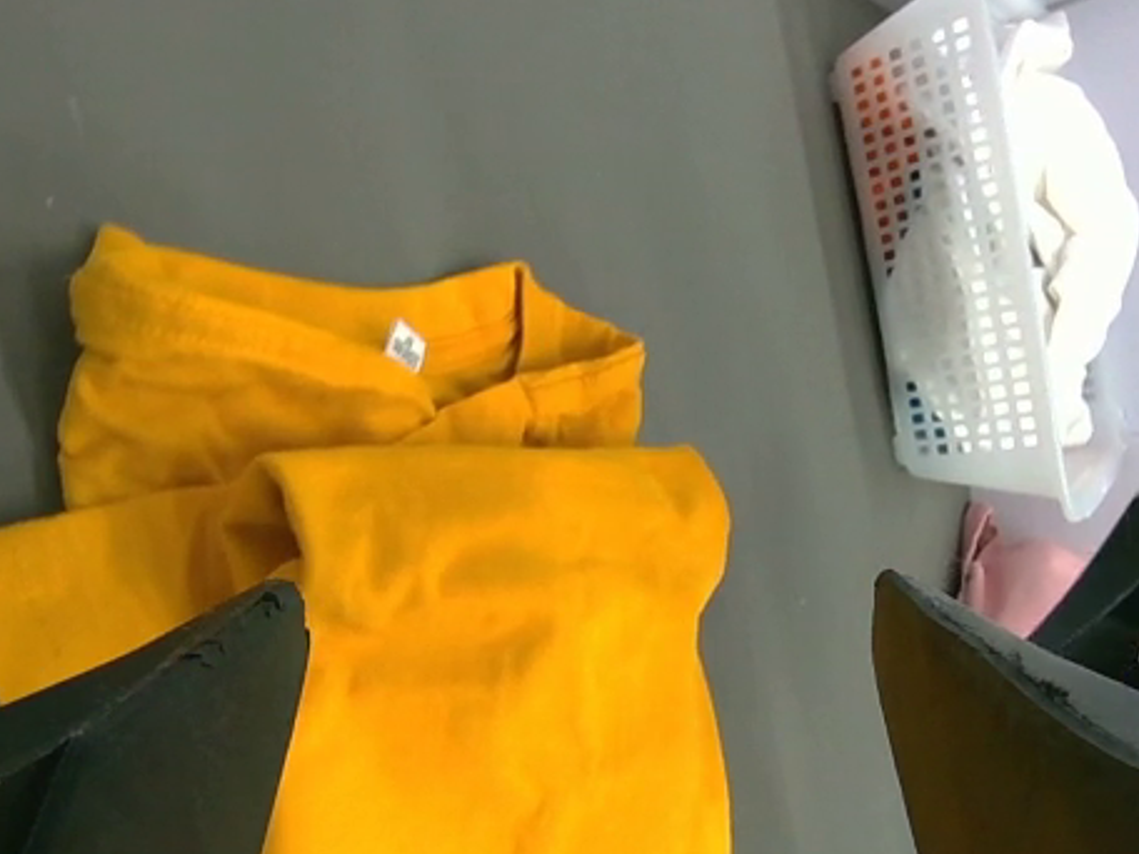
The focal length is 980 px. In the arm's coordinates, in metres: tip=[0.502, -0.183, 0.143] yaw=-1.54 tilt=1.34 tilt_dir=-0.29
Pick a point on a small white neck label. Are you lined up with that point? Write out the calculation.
Small white neck label: pixel (405, 343)
Where the gripper would land if it went straight down: (159, 654)
Gap right in the image ≈ 0.051 m
Gap up in the image ≈ 0.090 m
Image right, in the arm's axes = (cos(yaw), sin(yaw)) = (cos(-1.54), sin(-1.54)) = (0.031, -1.000)
Image up, in the arm's axes = (-sin(yaw), cos(yaw)) = (1.000, 0.031)
Move = gap right × image right + gap up × image up = 0.051 × (0.031, -1.000) + 0.090 × (1.000, 0.031) = (0.092, -0.048) m
New position = tip + move = (0.502, -0.183) + (0.092, -0.048) = (0.594, -0.231) m
Distance to move = √(0.092² + (-0.048)²) = 0.104 m
Lined up (within 0.02 m)? 0.104 ≥ 0.02, so no
